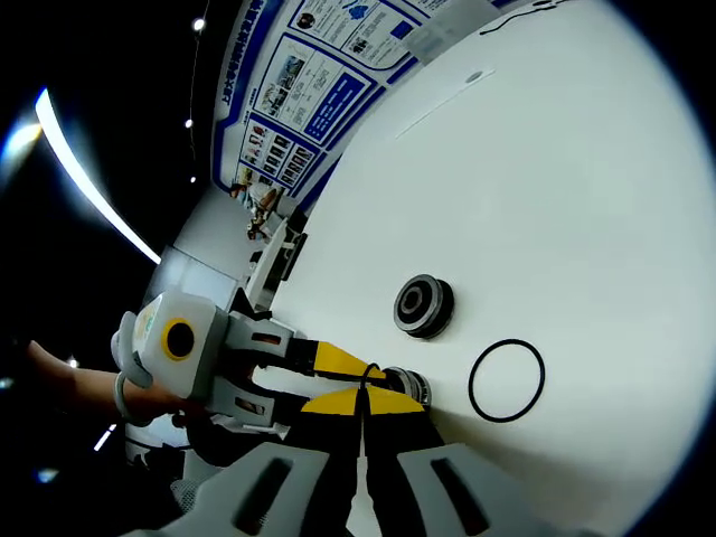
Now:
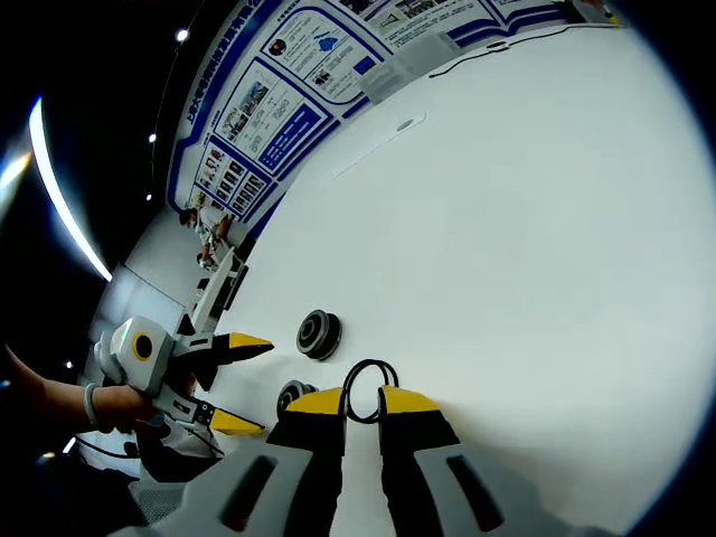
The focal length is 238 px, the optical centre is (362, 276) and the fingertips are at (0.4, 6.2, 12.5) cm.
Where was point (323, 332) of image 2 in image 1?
[437, 304]
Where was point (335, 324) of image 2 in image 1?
[448, 294]
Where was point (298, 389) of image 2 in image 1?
[400, 377]
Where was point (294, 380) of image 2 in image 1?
[394, 366]
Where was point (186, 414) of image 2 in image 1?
[259, 415]
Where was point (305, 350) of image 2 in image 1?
[411, 327]
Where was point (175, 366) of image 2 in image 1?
[230, 357]
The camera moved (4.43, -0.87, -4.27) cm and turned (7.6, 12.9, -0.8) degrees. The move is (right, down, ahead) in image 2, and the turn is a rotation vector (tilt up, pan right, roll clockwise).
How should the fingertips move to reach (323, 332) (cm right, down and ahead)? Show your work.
In image 1: (437, 304)
Lens distortion: small
Without the rotation = (437, 304) rotated by (-7.6, -12.9, 0.8) degrees = (382, 336)
Shift in x = 382 - 323 = 59 px
Pixels from centre = 382 - 362 = 20 px
Depth = (focal length * move right - pixels from centre * move ahead) / shift = (238 * 4.43 - 20 * (-4.27)) / 59 = (1054.34 - (-85.4)) / 59 = 1139.74 / 59 = 19.3 cm
Right of the camera ≈ -3.2 cm
Down from the camera ≈ 4.7 cm
Offset = (right, down, depth) - fingertips = (-3.2, 4.7, 19.3) - (0.4, 6.2, 12.5) = (-3.6, -1.5, 6.8) cm
Between the fingers? no
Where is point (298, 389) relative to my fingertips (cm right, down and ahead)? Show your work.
In image 1: (400, 377)
Lens distortion: too large to triangulate
Depth ≈ 16.5 cm
Right of the camera ≈ -5.0 cm
Down from the camera ≈ 8.8 cm
Offset = (right, down, depth) - fingertips = (-5.0, 8.8, 16.5) - (0.4, 6.2, 12.5) = (-5.4, 2.6, 4.0) cm
Between the fingers? no
